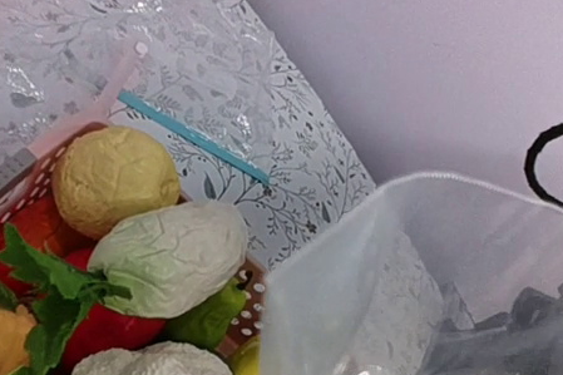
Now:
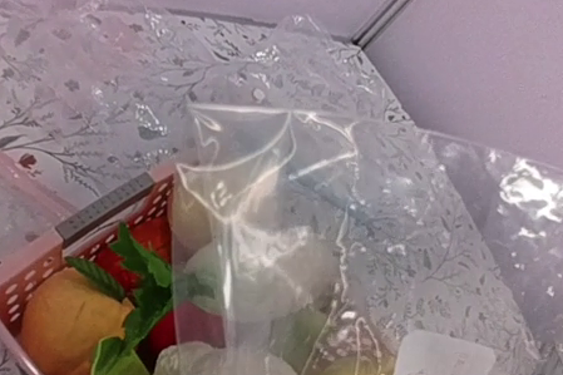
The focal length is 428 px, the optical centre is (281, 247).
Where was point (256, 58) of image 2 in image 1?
[137, 9]
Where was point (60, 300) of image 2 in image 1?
out of view
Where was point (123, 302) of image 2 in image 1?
[17, 311]
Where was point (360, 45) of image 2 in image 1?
out of view
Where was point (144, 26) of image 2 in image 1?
out of view
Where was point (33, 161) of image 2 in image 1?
out of view
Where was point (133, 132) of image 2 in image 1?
[5, 100]
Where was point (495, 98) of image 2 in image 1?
[386, 46]
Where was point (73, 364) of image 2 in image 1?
out of view
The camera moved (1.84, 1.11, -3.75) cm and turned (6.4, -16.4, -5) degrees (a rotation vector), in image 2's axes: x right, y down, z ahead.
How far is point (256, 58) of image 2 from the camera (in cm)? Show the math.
In image 1: (137, 9)
Lens distortion: too large to triangulate
Estimated depth ≈ 57.3 cm
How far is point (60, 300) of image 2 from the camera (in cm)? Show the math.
In image 1: out of view, so can't triangulate
Estimated depth ≈ 22.0 cm
